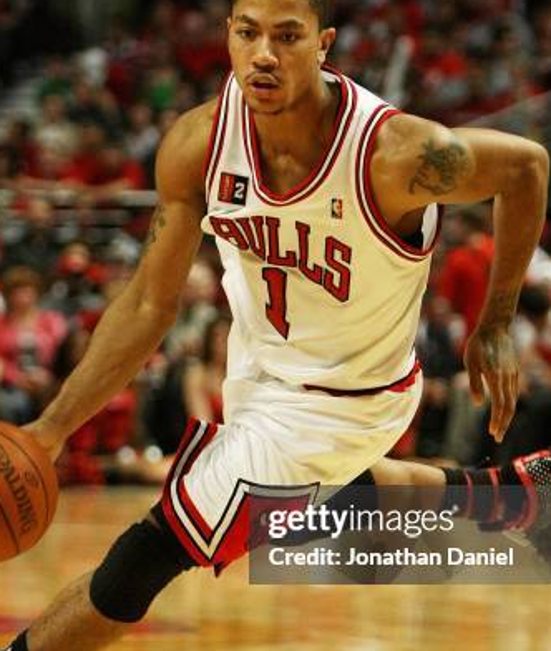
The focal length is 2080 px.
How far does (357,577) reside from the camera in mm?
9130

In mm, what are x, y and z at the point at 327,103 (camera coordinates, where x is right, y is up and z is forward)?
(134, 567, 5336)

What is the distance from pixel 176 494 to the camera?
203 inches

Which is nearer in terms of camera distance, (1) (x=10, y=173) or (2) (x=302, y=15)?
(2) (x=302, y=15)

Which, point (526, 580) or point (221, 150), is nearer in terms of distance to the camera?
point (221, 150)

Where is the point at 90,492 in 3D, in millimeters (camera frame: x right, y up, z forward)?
(-1217, -1097, 13624)

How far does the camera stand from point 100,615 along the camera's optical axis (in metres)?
5.15

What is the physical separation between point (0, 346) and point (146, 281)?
29.8 ft

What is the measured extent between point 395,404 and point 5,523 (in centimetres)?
112

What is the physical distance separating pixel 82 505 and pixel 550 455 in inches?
270

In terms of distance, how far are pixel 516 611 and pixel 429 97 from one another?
10.2 metres

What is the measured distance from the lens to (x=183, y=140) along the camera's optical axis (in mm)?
5409

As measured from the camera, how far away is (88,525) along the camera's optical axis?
449 inches

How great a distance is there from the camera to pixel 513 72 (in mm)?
18246

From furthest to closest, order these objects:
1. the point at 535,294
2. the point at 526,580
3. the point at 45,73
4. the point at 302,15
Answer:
the point at 45,73, the point at 535,294, the point at 526,580, the point at 302,15

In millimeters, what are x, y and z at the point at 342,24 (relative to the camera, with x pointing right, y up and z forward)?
(680, 3051, 21127)

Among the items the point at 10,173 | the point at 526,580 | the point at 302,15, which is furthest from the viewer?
the point at 10,173

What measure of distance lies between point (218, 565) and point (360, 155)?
1088 mm

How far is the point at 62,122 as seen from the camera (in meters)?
18.4

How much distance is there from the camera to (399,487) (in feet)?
19.7

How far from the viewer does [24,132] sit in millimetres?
17934

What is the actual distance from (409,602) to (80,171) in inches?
378

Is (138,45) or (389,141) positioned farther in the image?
(138,45)
